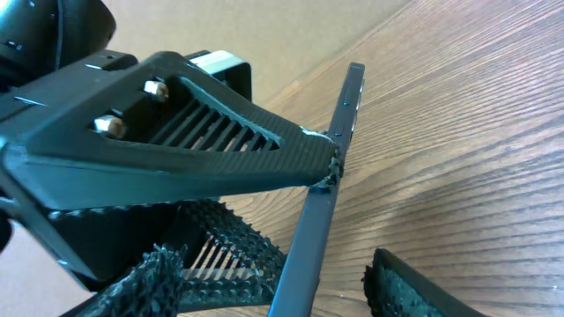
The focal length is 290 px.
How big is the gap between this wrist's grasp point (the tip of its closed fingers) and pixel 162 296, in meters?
0.036

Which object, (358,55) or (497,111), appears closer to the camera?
(497,111)

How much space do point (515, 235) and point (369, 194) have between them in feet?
0.381

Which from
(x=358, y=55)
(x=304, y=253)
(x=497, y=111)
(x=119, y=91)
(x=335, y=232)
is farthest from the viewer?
(x=358, y=55)

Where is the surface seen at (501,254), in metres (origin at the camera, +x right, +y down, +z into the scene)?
(0.131, 0.058, 0.166)

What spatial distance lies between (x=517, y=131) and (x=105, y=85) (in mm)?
242

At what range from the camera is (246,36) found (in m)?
0.509

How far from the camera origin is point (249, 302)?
5.10 inches

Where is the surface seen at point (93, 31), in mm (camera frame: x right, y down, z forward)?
(-107, -73, 163)

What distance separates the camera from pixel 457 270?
179 mm

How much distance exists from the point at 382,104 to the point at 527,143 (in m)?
0.150

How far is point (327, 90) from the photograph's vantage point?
0.439 m

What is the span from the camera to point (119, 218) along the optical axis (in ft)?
0.386

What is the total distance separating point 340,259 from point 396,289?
19.0 centimetres

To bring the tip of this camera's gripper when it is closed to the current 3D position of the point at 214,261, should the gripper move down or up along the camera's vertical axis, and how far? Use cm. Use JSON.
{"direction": "down", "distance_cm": 1.8}

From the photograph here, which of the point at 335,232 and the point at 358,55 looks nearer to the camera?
the point at 335,232

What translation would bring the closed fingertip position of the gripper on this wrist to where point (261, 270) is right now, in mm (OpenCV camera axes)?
(-9, 20, 42)

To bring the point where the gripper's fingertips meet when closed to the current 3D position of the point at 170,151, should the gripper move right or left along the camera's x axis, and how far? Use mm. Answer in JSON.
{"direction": "left", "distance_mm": 28}

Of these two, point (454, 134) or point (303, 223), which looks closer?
point (303, 223)

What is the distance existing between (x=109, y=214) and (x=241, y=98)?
69mm

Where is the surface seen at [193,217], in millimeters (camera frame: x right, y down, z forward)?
(-48, 34, 159)

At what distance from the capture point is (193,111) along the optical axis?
0.099m

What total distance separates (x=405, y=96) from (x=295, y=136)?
0.253m

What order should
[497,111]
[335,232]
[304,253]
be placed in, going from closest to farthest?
[304,253] < [497,111] < [335,232]

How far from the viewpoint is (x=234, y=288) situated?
0.131 m

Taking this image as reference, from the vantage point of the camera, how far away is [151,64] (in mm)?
97

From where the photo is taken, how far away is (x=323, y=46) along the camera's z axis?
1.581ft
